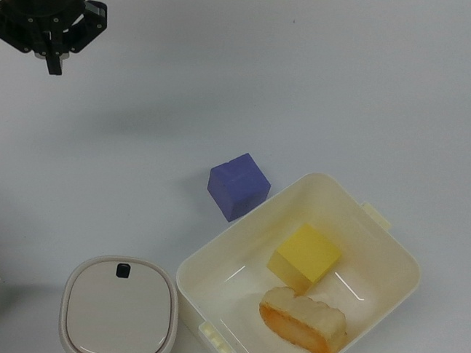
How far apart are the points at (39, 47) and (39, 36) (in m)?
0.026
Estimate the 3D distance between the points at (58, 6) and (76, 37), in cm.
7.6
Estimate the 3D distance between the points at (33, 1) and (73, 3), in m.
0.053
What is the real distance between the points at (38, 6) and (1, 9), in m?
0.063
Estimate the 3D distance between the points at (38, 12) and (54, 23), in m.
0.042
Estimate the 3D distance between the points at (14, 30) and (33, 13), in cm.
8.0
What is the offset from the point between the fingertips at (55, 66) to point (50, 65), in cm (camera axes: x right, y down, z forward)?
-0.3, 0.4, -2.1
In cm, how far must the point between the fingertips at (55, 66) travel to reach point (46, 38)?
4.7
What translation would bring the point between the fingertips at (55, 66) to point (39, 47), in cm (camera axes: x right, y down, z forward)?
-1.0, -0.7, -5.2
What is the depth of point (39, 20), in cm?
65.2
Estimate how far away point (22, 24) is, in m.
0.659
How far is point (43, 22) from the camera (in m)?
0.656
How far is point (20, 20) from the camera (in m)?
0.652
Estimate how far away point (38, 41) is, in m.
0.674
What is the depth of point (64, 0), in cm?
60.5
